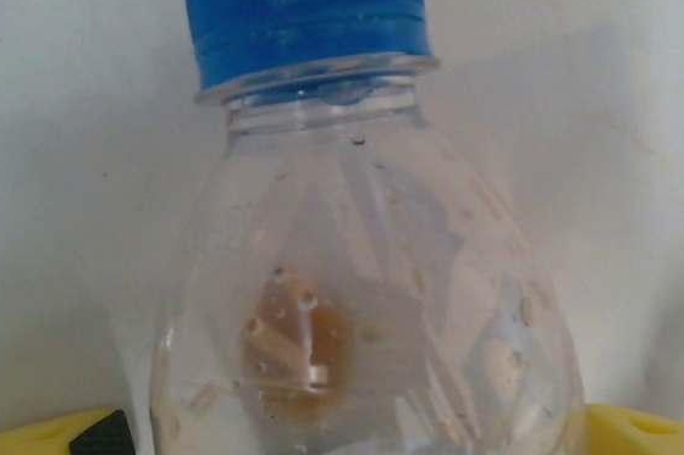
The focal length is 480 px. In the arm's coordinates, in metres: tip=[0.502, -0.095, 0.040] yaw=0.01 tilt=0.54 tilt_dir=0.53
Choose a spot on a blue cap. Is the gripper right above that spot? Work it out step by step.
Blue cap: pixel (261, 12)
Where the gripper would land: (313, 394)
Gap right in the image ≈ -0.015 m
Gap up in the image ≈ 0.072 m
Image right, in the arm's axes = (cos(yaw), sin(yaw)) = (cos(0.01), sin(0.01)) = (1.000, 0.010)
Image up, in the arm's axes = (-sin(yaw), cos(yaw)) = (-0.010, 1.000)
Move = gap right × image right + gap up × image up = -0.015 × (1.000, 0.010) + 0.072 × (-0.010, 1.000) = (-0.016, 0.072) m
Goal = tip + move = (0.502, -0.095) + (-0.016, 0.072) = (0.486, -0.023) m
Length of the move = √((-0.016)² + 0.072²) = 0.074 m
Lined up (within 0.02 m)? 0.074 ≥ 0.02, so no
